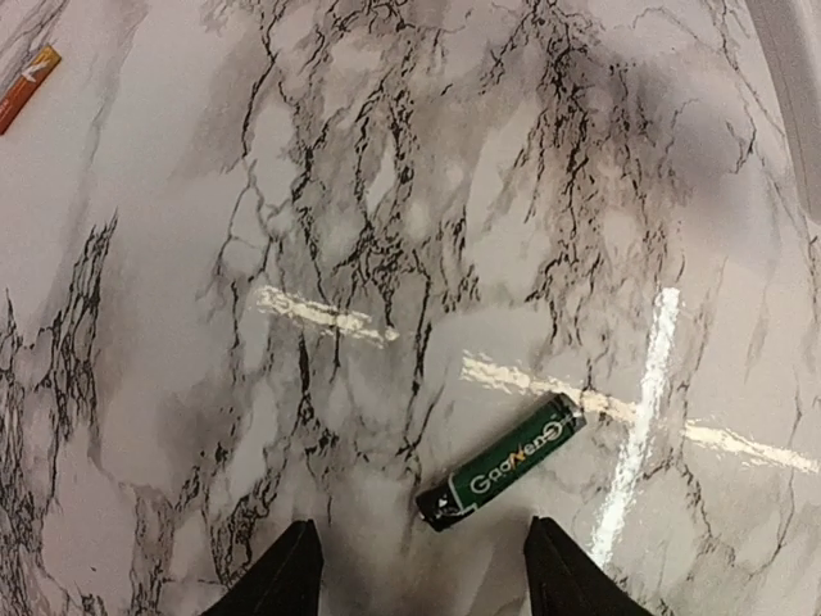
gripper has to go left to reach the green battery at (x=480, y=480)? no
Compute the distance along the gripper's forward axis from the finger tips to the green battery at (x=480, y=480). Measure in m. About 0.007 m along the axis.
